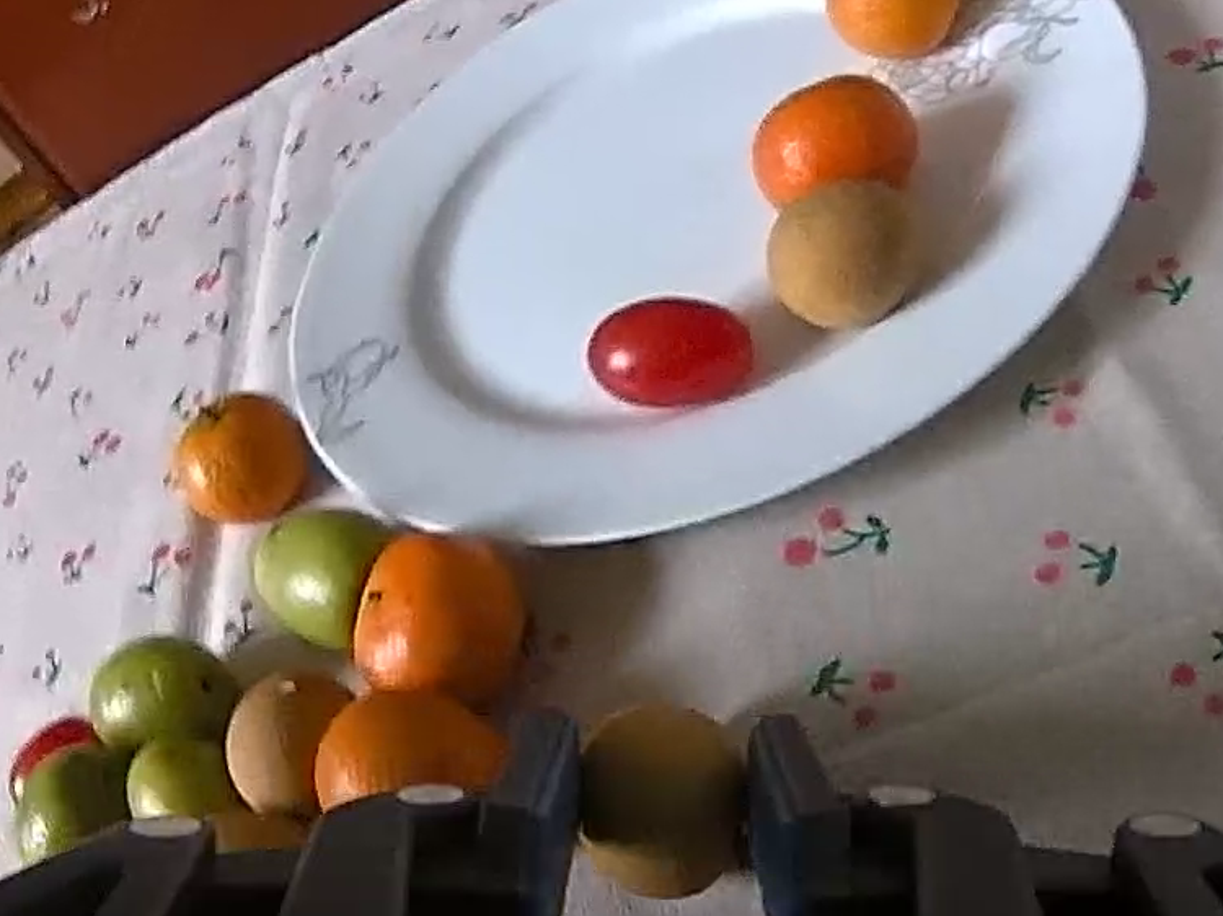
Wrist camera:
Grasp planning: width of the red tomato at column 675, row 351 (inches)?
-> 0.8 in.
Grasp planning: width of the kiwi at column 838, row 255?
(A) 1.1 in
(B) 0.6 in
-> (A)
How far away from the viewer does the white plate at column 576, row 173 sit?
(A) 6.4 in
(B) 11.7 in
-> (B)
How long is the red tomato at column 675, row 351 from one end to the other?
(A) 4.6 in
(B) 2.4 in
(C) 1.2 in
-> (C)
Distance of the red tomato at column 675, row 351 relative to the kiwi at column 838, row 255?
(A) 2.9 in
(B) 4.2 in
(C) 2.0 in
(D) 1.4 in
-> (D)
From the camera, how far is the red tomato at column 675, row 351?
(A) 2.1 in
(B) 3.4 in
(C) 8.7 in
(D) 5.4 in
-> (C)
